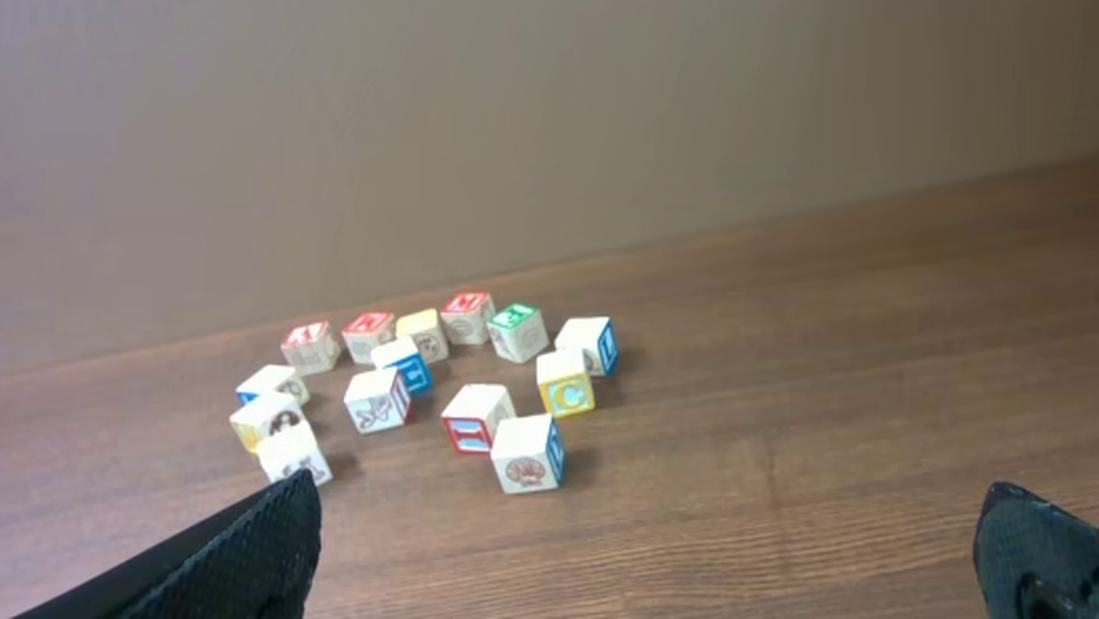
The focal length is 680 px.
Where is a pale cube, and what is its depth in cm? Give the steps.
Location: (376, 399)
Endpoints: (348, 407), (407, 392)
Size in pixels = √((407 − 348)² + (407 − 392)²) = 61 px
Physical size ≈ 3.8 cm
Distance from the camera = focal length × physical size ÷ size in pixels = 680 × 3.8 ÷ 61 = 42.4 cm
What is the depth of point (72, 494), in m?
0.45
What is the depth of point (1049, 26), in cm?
59.2
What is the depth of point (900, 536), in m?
0.30
